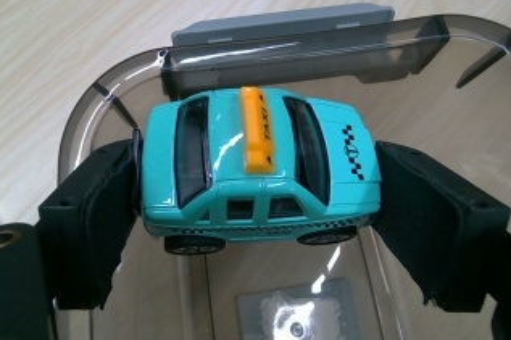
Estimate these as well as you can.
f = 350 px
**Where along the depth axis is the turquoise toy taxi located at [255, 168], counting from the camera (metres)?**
0.077 m

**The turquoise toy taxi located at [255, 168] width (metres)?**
0.038 m

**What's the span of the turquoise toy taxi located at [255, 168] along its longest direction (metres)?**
0.059 m

